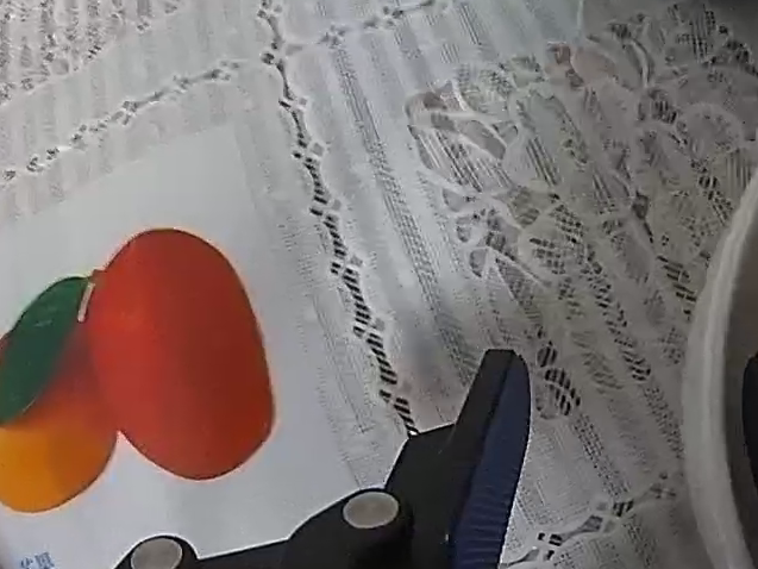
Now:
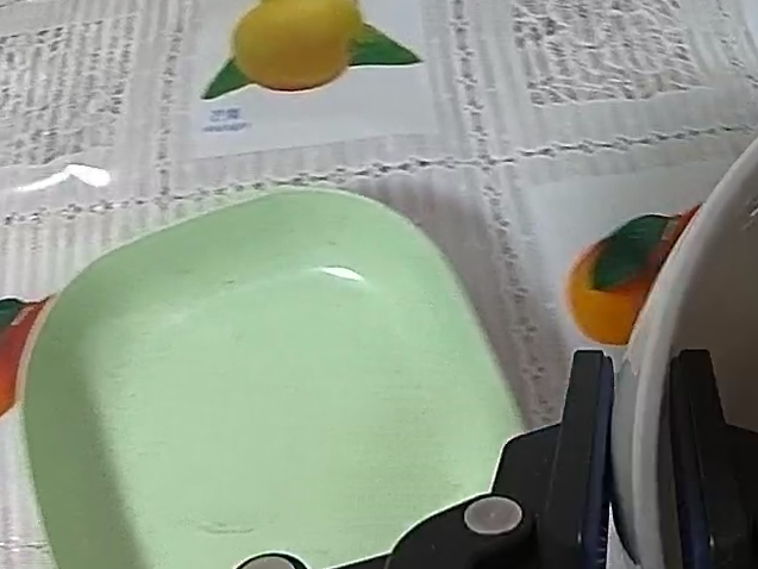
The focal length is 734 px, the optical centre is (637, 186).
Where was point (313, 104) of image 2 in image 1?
out of view
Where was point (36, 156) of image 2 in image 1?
out of view
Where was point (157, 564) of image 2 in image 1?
out of view
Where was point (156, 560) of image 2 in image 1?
out of view
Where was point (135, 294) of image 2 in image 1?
out of view
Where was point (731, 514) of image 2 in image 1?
on the gripper
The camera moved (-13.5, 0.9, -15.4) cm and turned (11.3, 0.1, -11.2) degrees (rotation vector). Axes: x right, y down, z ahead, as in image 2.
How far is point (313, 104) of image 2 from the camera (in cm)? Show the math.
Same point in image 1: out of view, so can't triangulate
Estimated depth ≈ 25.9 cm
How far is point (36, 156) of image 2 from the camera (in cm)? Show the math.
Same point in image 1: out of view, so can't triangulate
Estimated depth ≈ 21.4 cm
